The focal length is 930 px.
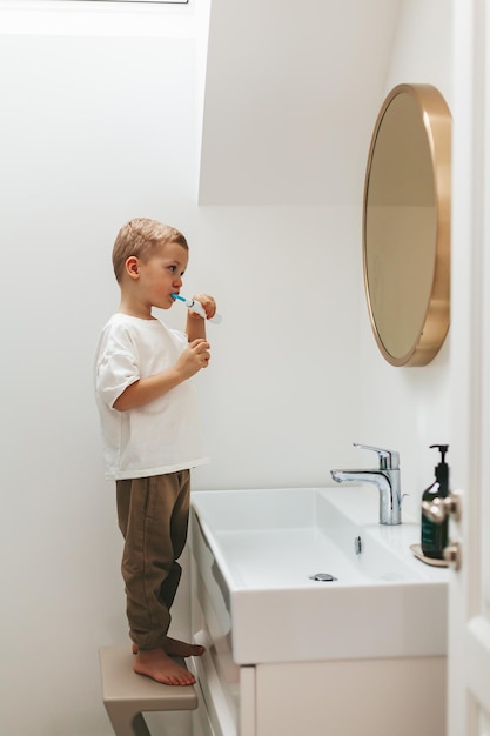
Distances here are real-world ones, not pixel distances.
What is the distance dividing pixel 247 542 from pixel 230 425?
0.36m

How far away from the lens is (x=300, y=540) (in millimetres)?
2297

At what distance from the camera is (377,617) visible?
1542 mm

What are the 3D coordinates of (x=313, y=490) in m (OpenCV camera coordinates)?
(0.18, 0.32, 2.43)

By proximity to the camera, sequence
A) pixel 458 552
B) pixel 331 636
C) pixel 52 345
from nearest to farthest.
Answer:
pixel 458 552 → pixel 331 636 → pixel 52 345

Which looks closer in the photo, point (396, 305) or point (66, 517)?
point (396, 305)

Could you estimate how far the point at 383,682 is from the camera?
155 centimetres

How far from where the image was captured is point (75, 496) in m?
2.47

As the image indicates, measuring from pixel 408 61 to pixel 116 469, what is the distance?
1125 millimetres

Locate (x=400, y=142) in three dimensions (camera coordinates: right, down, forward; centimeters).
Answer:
(34, -49, 203)

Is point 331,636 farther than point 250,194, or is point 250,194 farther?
point 250,194

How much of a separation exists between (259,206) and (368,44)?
51 centimetres

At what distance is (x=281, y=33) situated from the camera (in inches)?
83.4

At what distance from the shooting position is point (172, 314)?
2.47 m

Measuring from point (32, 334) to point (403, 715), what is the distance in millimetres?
1383

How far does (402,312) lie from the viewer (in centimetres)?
201

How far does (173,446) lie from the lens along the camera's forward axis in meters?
2.11

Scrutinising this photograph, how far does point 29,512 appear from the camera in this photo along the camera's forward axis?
2.46 m

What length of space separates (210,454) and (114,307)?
47cm

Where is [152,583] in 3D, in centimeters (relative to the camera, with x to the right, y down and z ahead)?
(-21, 49, 210)

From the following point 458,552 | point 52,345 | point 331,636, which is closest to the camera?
point 458,552

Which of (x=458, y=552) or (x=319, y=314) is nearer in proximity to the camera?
(x=458, y=552)

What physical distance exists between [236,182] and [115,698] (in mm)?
1293
